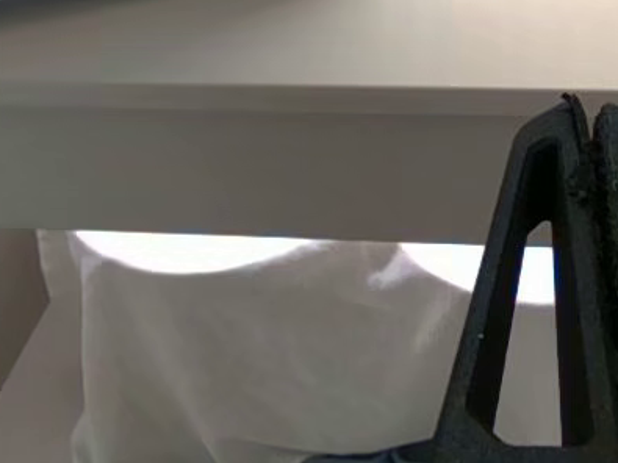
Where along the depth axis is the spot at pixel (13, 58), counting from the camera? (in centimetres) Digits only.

48.4

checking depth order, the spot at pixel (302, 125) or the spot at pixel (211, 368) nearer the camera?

spot at pixel (302, 125)

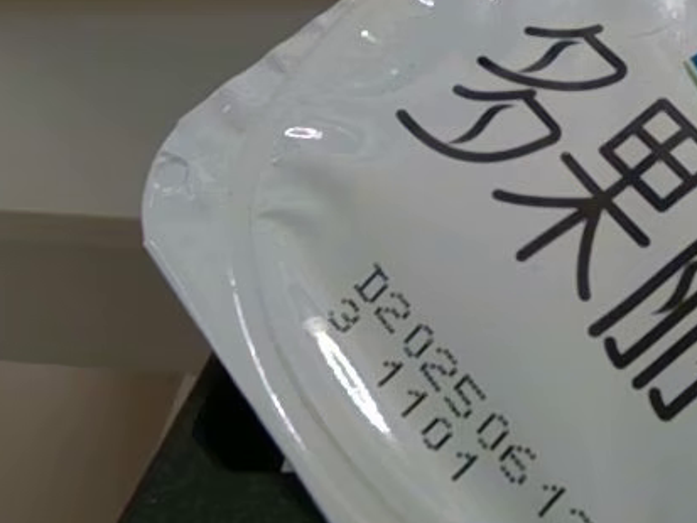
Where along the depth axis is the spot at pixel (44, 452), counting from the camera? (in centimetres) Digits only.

73.6

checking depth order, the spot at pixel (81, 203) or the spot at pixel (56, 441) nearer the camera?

spot at pixel (81, 203)

